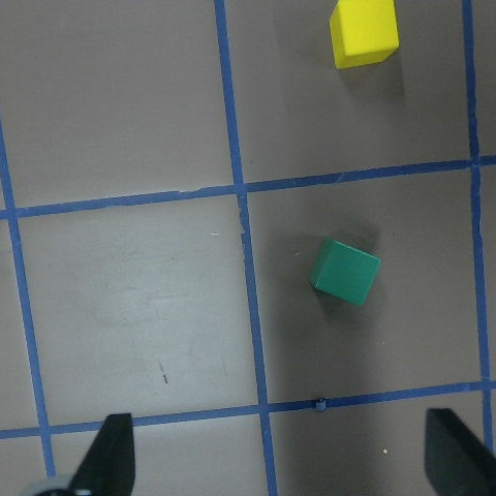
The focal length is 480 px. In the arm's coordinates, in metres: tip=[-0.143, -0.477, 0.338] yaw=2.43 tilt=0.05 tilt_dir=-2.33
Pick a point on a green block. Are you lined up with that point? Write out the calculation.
Green block: at (344, 271)
Going straight down, the gripper lands at: (252, 284)
Gap right in the picture ≈ 0.086 m
Gap up in the picture ≈ 0.017 m
Picture right, in the arm's axes = (cos(yaw), sin(yaw)) = (cos(2.43), sin(2.43)) = (-0.757, 0.653)
Picture up, in the arm's axes = (-sin(yaw), cos(yaw)) = (-0.653, -0.757)
Move = gap right · picture right + gap up · picture up = 0.086 · (-0.757, 0.653) + 0.017 · (-0.653, -0.757) = (-0.076, 0.043) m
Goal = tip + move = (-0.143, -0.477) + (-0.076, 0.043) = (-0.219, -0.434) m
Length of the move = √((-0.076)² + 0.043²) = 0.087 m
Lined up (within 0.02 m)? 0.087 ≥ 0.02, so no
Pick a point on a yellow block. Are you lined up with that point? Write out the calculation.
Yellow block: at (363, 25)
Going straight down, the gripper lands at: (252, 284)
Gap right in the picture ≈ 0.103 m
Gap up in the picture ≈ 0.238 m
Picture right, in the arm's axes = (cos(yaw), sin(yaw)) = (cos(2.43), sin(2.43)) = (-0.757, 0.653)
Picture up, in the arm's axes = (-sin(yaw), cos(yaw)) = (-0.653, -0.757)
Move = gap right · picture right + gap up · picture up = 0.103 · (-0.757, 0.653) + 0.238 · (-0.653, -0.757) = (-0.233, -0.113) m
Goal = tip + move = (-0.143, -0.477) + (-0.233, -0.113) = (-0.376, -0.590) m
Length of the move = √((-0.233)² + (-0.113)²) = 0.259 m
Lined up (within 0.02 m)? 0.259 ≥ 0.02, so no
